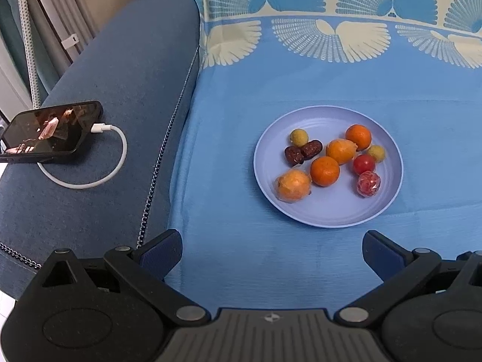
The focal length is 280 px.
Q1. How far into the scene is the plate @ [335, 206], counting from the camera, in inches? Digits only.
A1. 13.3

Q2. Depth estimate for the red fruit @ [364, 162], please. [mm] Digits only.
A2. 343

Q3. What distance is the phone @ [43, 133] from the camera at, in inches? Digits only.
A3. 8.7

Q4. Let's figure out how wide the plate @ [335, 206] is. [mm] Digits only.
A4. 199

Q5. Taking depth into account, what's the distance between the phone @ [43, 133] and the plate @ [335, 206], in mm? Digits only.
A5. 357

